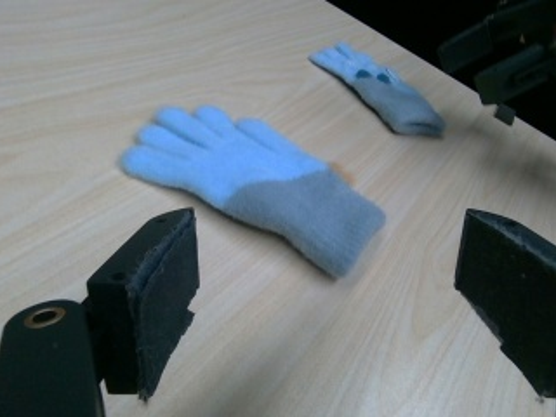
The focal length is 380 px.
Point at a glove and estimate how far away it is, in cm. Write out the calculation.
Location: (230, 160)
Edge pixels: (150, 125), (371, 236)
Span in the image = sqrt((371 - 150)^2 + (236 - 125)^2) = 247 px
True span ≈ 13.0 cm
Distance = focal length * true span / span in the image = 380 * 13.0 / 247 = 20.0 cm
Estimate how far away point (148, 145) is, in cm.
19.4
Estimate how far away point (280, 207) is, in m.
0.174
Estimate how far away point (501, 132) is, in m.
0.375
